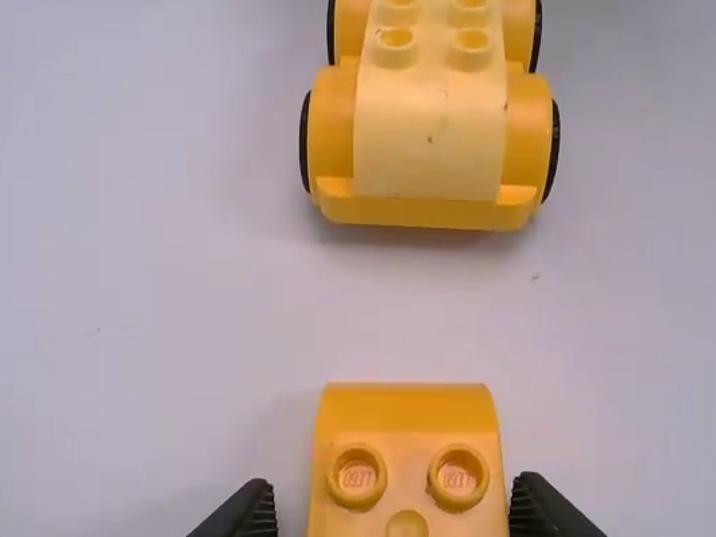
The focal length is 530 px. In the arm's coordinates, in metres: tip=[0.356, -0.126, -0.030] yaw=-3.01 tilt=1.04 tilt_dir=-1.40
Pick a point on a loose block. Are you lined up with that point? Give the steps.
Loose block: at (407, 533)
Spot straight below the gripper: (394, 505)
Error right in the image ≈ 0.003 m
Error up in the image ≈ -0.007 m
Image right, in the arm's axes = (cos(yaw), sin(yaw)) = (cos(-3.01), sin(-3.01)) = (-0.991, -0.131)
Image up, in the arm's axes = (-sin(yaw), cos(yaw)) = (0.131, -0.991)
Move = error right · image right + error up · image up = 0.003 · (-0.991, -0.131) + (-0.007) · (0.131, -0.991) = (-0.004, 0.007) m
Goal = tip + move = (0.356, -0.126) + (-0.004, 0.007) = (0.352, -0.119) m
Length of the move = √((-0.004)² + 0.007²) = 0.008 m
Lined up (within 0.02 m)? 0.008 < 0.02, so yes
